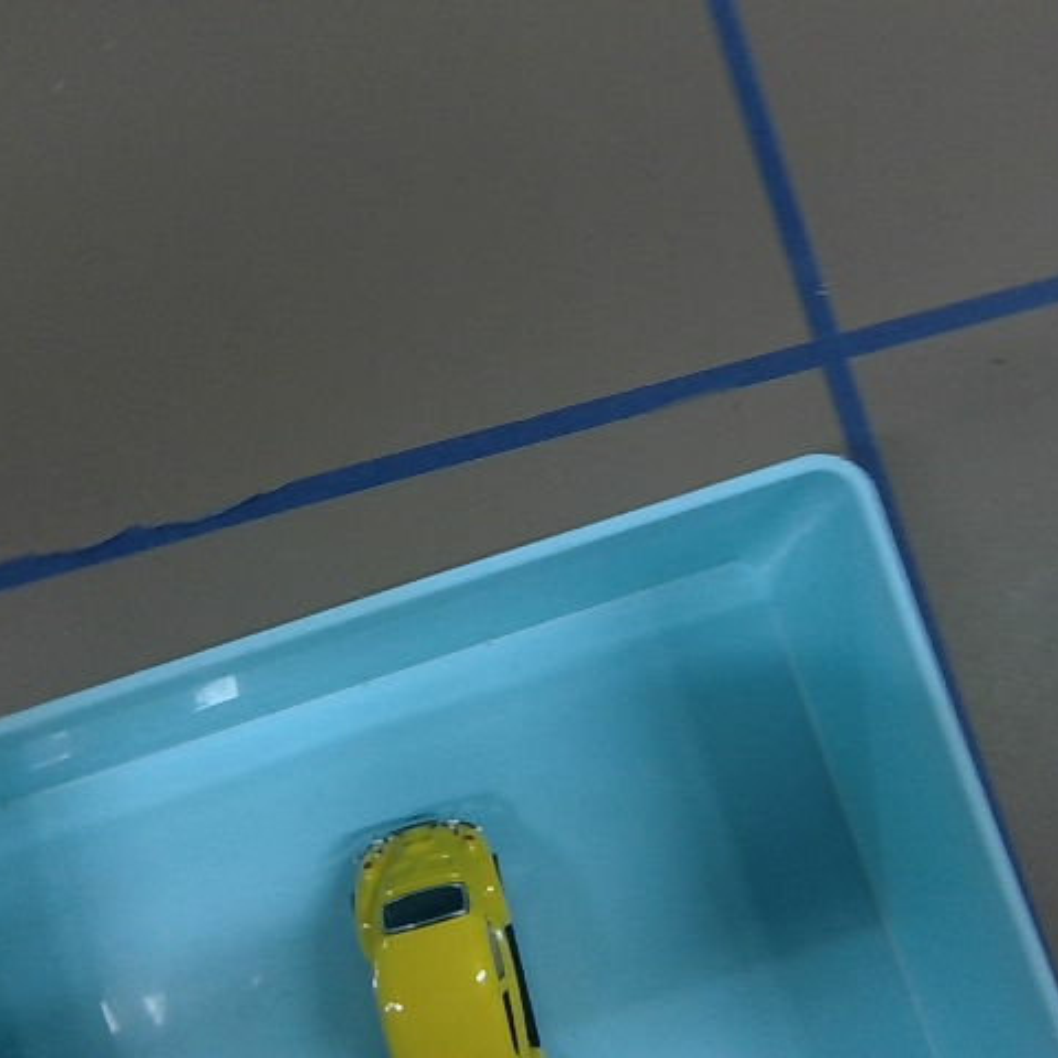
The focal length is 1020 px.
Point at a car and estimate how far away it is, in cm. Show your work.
Location: (430, 898)
Opposite edges: (371, 964), (512, 932)
Size in pixels = sqrt((512 - 371)^2 + (964 - 932)^2) = 145 px
Physical size: about 4.5 cm
Distance from the camera = focal length * physical size / size in pixels = 1020 * 4.5 / 145 = 31.7 cm
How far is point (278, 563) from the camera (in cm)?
36.7
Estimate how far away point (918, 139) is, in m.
0.394
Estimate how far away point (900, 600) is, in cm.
25.7
